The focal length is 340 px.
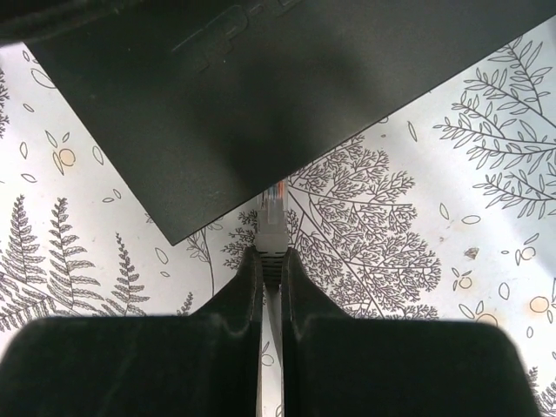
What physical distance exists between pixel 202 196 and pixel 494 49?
98mm

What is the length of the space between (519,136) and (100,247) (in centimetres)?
18.5

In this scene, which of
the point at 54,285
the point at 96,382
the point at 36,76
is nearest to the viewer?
the point at 96,382

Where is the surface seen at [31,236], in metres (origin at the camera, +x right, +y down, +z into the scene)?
(-0.115, 0.013, 0.158)

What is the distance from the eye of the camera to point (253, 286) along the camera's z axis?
0.097m

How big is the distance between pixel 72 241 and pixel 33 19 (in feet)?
0.424

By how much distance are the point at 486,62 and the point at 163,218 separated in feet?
0.437

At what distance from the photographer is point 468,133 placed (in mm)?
135

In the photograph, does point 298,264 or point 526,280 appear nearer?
point 298,264

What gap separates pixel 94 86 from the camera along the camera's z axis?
109 mm

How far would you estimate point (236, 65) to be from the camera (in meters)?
0.106

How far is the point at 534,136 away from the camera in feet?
0.438

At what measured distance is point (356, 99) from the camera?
0.319 ft

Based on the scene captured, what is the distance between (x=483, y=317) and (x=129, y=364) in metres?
0.169

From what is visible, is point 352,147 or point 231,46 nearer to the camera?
point 231,46

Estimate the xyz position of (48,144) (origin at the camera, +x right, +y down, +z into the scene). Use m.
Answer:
(-0.099, -0.027, 0.146)

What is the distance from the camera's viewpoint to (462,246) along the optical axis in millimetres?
147

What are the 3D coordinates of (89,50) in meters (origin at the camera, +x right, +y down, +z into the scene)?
(-0.059, -0.049, 0.107)

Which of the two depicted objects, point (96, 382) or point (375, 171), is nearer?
point (96, 382)

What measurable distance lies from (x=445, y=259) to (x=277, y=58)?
0.110 metres

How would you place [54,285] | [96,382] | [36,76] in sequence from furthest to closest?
[54,285] → [36,76] → [96,382]

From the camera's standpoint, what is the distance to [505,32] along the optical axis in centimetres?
9.4

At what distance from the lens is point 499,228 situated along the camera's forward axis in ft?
0.473
